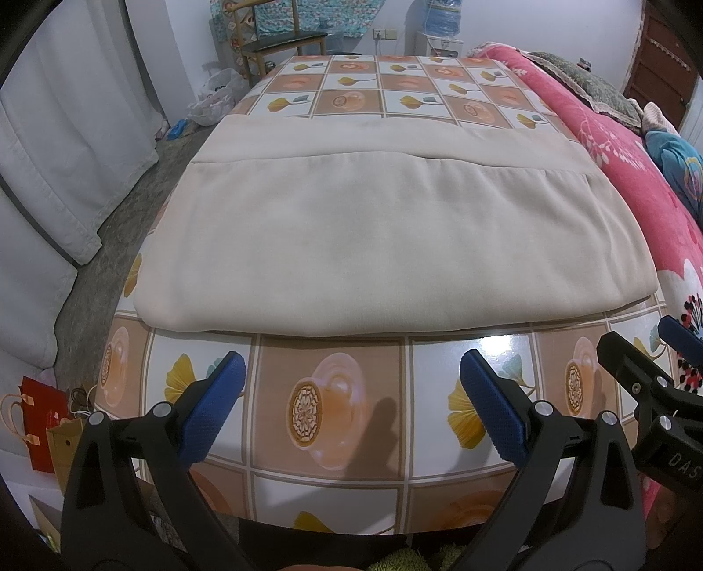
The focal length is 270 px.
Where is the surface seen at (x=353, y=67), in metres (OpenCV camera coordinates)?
(0.000, -0.431, 0.424)

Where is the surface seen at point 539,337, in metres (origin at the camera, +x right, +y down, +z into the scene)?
(0.140, 0.043, 0.165)

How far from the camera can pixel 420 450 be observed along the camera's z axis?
13.7 cm

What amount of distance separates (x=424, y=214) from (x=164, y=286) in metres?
0.203

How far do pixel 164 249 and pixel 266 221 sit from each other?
96 mm

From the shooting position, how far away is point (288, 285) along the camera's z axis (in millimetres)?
165

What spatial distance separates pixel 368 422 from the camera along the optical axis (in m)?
0.147

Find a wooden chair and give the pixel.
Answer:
(273, 39)

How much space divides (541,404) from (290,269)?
0.153 metres

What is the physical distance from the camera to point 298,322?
15.8 centimetres

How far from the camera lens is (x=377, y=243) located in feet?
0.577

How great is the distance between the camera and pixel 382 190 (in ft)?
0.629

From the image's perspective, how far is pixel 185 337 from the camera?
0.570 feet

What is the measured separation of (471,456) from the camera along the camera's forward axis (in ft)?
0.431

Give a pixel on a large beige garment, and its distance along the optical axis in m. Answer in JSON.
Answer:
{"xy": [387, 232], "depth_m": 0.179}

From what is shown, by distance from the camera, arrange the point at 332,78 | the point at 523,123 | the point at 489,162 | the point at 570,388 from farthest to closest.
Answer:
the point at 332,78, the point at 523,123, the point at 489,162, the point at 570,388

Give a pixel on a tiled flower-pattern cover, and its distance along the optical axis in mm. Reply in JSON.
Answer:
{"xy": [330, 403], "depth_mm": 153}

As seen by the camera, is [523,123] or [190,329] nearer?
[190,329]

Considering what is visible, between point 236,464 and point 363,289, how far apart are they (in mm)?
143

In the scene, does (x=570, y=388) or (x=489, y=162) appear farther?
(x=489, y=162)
